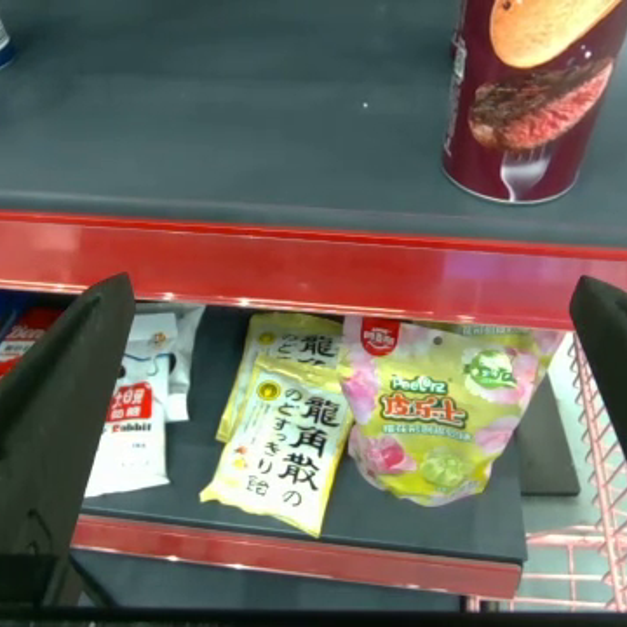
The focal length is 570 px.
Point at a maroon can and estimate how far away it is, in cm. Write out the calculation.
Pixel: (539, 46)
Edge pixels: (453, 88), (598, 104)
Span in pixels = √((598 − 453)² + (104 − 88)²) = 146 px
Actual span ≈ 5.9 cm
Depth = focal length × actual span ÷ span in pixels = 570 × 5.9 ÷ 146 = 23.0 cm
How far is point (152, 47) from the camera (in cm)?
40.8
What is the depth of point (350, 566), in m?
0.59
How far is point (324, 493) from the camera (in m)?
0.59
